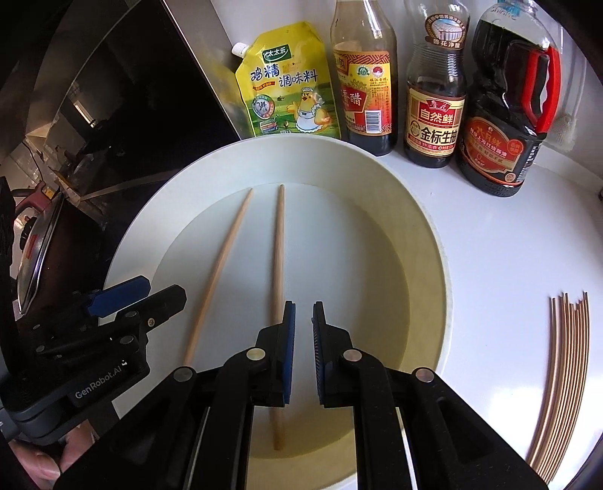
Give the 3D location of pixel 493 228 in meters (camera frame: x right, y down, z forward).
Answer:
(0.202, -0.029, 0.183)

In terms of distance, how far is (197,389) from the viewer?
0.200ft

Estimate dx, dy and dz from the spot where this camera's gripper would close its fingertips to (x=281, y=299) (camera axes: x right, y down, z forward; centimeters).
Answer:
(-1.8, -0.3, 5.1)

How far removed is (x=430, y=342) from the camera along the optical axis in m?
0.104

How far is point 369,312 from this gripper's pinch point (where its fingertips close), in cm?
5.7

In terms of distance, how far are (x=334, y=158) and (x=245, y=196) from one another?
0.110 m

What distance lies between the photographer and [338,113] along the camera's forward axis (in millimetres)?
257

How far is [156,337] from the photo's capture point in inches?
7.64

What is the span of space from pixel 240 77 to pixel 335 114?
139mm

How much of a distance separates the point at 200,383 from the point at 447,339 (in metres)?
0.107

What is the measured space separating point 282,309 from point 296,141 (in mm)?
143

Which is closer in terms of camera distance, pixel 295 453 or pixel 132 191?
pixel 295 453

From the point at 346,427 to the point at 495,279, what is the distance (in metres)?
0.183

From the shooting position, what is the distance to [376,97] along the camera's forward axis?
0.182 metres

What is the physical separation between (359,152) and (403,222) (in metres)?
0.061

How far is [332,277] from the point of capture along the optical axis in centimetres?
18.0

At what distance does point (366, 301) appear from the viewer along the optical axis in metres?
0.166

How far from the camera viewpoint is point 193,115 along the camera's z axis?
238 mm

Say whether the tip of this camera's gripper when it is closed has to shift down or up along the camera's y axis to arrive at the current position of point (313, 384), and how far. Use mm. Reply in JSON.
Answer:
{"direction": "down", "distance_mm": 54}

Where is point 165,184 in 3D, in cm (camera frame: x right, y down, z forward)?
(-14.7, -7.8, 20.8)

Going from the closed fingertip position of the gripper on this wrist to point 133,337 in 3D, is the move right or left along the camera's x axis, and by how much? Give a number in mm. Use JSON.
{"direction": "left", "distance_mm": 74}

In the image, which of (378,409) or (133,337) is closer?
(378,409)

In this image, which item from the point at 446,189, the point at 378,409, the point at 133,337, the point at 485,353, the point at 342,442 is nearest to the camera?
the point at 378,409

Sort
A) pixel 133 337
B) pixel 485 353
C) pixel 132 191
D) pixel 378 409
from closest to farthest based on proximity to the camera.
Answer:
pixel 378 409 → pixel 133 337 → pixel 485 353 → pixel 132 191

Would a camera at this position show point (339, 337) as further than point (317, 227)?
No

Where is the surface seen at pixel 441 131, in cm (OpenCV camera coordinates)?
(14.3, -12.9, 18.1)

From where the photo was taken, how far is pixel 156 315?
114 millimetres
